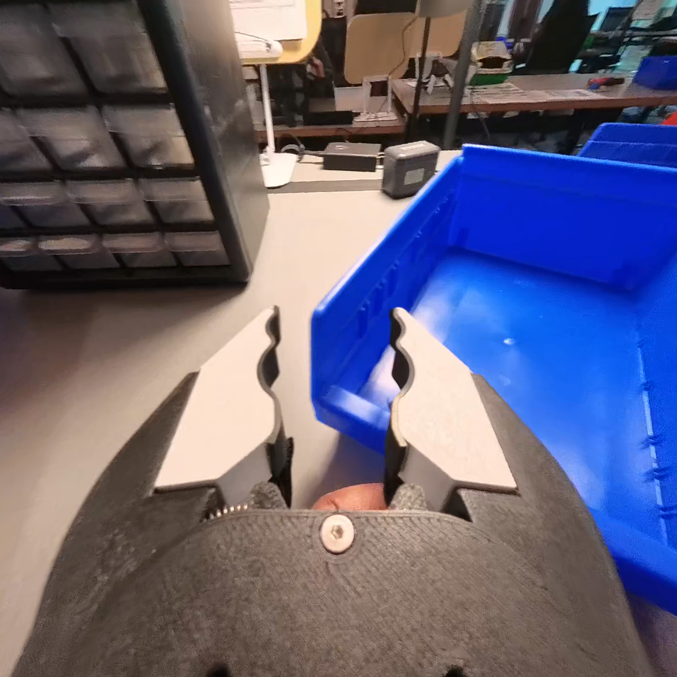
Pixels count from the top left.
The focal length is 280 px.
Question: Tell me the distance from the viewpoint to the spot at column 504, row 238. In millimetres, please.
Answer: 314mm

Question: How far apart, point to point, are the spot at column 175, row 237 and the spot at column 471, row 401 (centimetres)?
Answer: 29.1cm

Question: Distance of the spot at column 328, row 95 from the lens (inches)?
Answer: 65.1in

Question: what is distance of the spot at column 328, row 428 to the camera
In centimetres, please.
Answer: 20.1cm

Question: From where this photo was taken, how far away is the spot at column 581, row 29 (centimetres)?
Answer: 257.8cm

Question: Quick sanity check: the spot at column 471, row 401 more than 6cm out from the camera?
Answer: Yes

